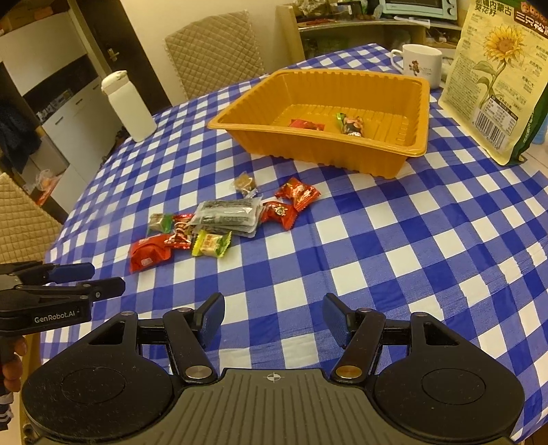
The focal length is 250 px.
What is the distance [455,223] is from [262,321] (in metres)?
0.22

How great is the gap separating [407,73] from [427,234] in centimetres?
37.8

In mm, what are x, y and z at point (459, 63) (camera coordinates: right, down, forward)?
(304, -284, 260)

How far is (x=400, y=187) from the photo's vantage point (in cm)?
26.2

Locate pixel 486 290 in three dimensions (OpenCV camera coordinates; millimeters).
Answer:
(195, 49, 171)

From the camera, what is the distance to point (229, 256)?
26.8cm

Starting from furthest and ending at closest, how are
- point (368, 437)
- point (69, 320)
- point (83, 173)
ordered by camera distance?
point (83, 173)
point (69, 320)
point (368, 437)

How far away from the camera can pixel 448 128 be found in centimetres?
30.3

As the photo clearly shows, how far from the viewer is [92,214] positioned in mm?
397

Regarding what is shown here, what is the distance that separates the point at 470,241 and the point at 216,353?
266 mm

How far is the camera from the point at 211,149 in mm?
406

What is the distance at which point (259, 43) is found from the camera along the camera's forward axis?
1.08 metres

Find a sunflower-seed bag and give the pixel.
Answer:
(497, 75)

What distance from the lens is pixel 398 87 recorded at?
31.2 cm

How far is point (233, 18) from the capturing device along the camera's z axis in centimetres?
85.9

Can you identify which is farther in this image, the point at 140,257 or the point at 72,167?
the point at 72,167

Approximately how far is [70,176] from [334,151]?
7.895 feet

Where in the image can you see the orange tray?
[416,103]

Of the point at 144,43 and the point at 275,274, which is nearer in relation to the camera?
the point at 275,274

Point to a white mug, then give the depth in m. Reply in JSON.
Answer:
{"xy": [421, 63], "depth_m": 0.336}
